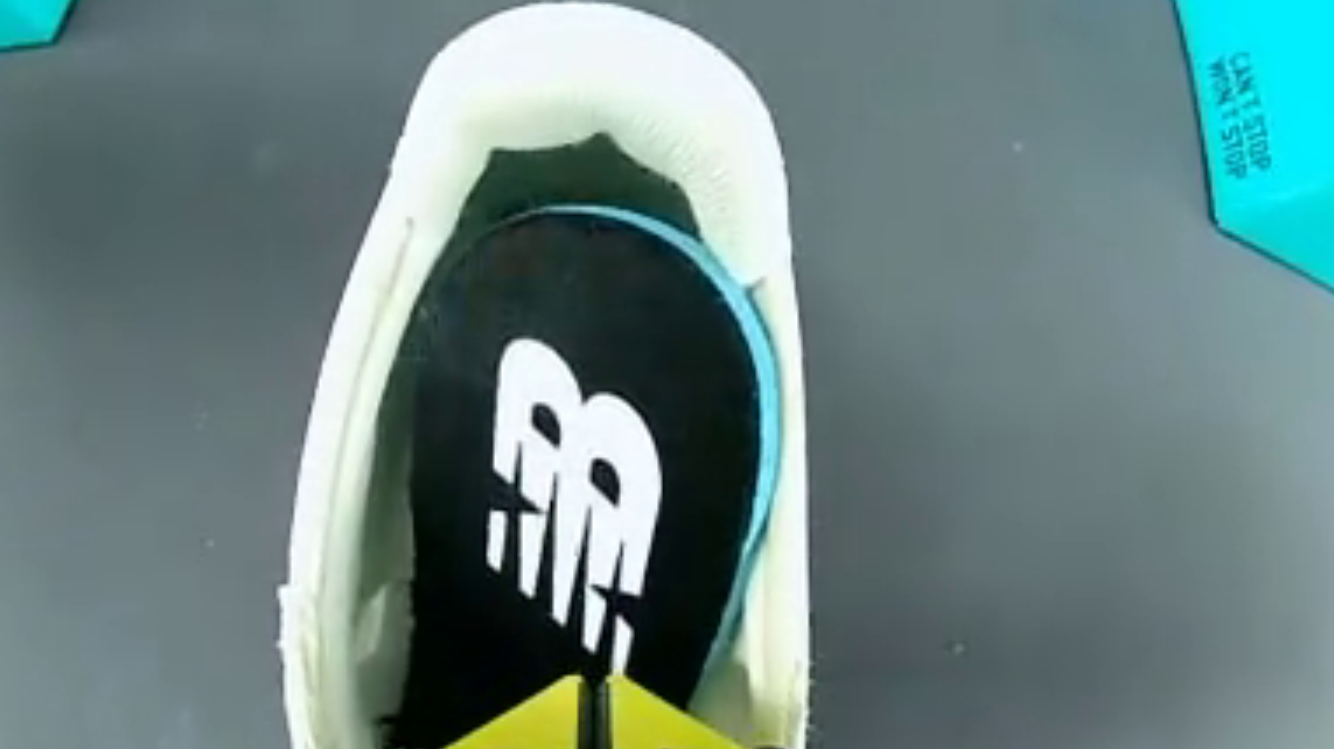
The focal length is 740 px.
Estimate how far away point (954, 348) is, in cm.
19.4
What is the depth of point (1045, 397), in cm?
19.6
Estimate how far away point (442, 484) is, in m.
0.109
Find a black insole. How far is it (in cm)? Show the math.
Pixel: (624, 439)
Edges: (411, 478), (757, 487)
Span in the image = sqrt((757 - 411)**2 + (487 - 478)**2) = 346 px
True span ~ 5.1 cm
Depth = focal length * true span / span in the image = 740 * 5.1 / 346 = 10.9 cm
